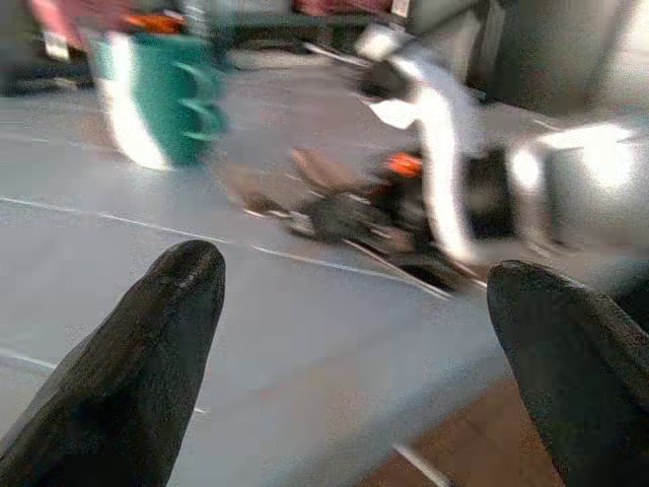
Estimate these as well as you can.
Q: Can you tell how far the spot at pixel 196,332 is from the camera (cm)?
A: about 8.0 centimeters
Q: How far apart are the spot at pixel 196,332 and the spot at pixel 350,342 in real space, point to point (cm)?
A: about 12.6 centimeters
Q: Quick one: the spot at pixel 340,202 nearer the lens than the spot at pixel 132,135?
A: yes
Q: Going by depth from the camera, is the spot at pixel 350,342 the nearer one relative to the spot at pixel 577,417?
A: no
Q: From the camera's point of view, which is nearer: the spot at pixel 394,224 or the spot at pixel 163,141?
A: the spot at pixel 394,224
